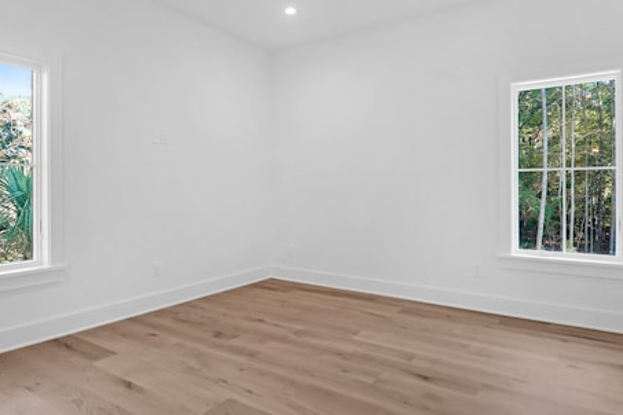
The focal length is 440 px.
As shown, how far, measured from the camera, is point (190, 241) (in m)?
4.43

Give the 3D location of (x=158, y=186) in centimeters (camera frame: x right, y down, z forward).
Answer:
(-142, -20, 408)

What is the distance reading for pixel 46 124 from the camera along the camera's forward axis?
10.6 feet

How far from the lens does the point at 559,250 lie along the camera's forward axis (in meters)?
3.90

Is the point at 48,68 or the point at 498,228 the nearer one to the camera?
the point at 48,68

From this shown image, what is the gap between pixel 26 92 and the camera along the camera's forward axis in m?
3.18

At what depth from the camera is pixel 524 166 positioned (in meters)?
4.02

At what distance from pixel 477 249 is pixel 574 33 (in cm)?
197

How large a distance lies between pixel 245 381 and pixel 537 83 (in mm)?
3376

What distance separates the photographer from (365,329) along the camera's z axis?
11.8 ft

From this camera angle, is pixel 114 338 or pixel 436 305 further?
pixel 436 305

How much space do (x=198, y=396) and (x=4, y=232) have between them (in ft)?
6.22

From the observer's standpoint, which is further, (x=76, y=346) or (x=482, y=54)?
(x=482, y=54)

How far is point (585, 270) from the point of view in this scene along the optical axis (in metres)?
3.67

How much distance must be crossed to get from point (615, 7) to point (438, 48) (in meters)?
1.39

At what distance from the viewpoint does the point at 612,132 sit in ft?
12.0

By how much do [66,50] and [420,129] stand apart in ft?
10.5

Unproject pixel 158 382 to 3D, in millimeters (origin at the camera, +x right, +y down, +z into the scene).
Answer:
(-885, 1010, 2594)

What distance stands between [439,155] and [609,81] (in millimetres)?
1455

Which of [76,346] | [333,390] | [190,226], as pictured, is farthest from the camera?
[190,226]

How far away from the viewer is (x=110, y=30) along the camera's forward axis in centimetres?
358

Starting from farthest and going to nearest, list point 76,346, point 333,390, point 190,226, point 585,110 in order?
point 190,226 > point 585,110 > point 76,346 > point 333,390

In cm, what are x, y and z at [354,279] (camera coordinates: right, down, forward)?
(46, 78, 489)
